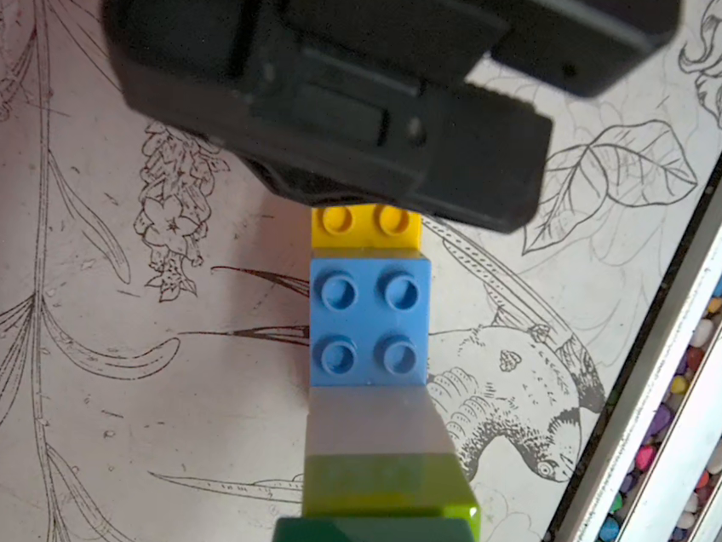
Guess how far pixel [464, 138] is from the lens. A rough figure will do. Around 9 cm.
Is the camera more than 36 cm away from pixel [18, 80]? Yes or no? No.
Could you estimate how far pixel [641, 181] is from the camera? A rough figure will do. Around 21 cm.
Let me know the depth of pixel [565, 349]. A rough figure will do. Around 21 cm.
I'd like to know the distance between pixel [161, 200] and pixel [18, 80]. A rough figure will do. Around 6 cm.
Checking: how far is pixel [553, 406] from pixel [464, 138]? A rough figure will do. Around 15 cm.
